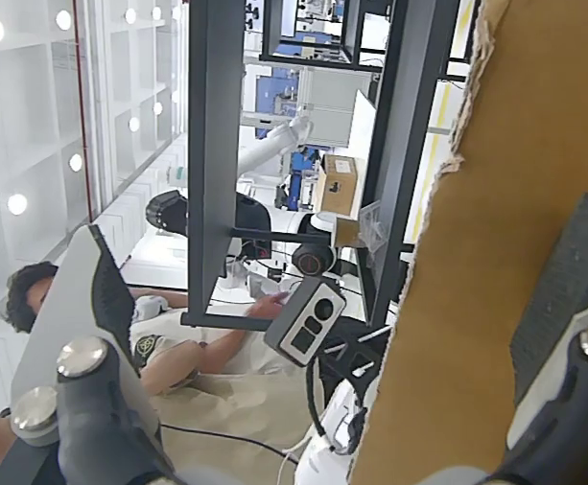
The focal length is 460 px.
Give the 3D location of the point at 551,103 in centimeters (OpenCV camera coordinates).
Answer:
(5.8, -3.0, 9.7)

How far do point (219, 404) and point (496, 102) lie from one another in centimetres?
97.1

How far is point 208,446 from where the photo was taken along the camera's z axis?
2.987 feet

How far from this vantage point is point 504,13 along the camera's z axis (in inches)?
3.55

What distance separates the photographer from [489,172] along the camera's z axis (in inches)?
4.26

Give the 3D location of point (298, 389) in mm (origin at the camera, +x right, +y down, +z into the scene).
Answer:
(7, 307, 1003)

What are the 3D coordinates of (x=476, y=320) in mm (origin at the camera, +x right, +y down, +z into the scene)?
(51, 24, 133)

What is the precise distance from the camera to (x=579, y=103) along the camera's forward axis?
0.10 metres

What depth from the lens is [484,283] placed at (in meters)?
0.12

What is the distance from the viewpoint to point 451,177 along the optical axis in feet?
0.36

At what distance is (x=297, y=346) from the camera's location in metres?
0.39

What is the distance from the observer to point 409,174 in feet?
2.38

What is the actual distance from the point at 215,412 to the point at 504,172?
3.113ft

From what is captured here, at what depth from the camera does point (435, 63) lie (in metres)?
0.64
